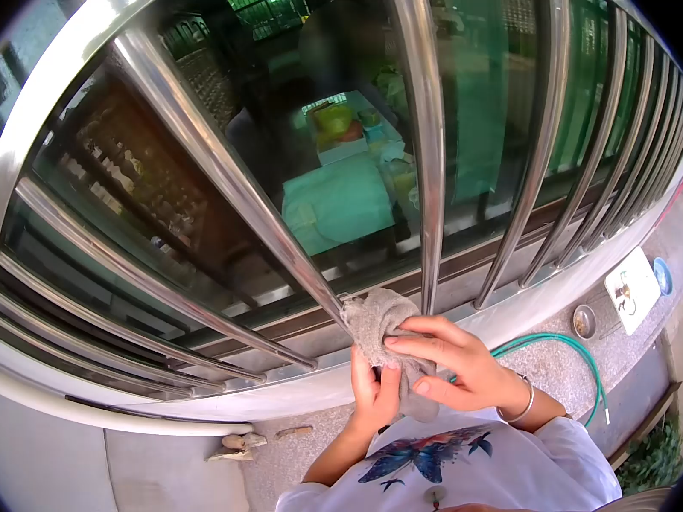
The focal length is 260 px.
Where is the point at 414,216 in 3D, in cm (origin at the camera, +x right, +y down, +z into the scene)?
(29.6, -16.3, 103.7)

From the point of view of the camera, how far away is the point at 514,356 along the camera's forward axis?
1213 mm

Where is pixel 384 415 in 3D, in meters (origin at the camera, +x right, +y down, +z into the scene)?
(0.051, 0.180, 0.256)

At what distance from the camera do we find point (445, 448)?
248 millimetres

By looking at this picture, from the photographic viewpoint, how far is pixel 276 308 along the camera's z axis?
2.142 feet

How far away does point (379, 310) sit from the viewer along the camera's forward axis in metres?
0.242

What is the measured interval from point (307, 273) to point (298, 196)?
3.383 feet

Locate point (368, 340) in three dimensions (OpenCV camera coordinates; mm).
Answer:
(26, 78, 235)

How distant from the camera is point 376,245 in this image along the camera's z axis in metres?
0.635

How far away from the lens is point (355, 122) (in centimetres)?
192.7

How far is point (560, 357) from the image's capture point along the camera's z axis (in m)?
1.095

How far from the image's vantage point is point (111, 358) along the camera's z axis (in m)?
0.526

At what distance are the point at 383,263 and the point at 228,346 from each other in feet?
1.463

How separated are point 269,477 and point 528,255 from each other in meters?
1.844

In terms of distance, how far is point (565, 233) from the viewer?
1.692 feet
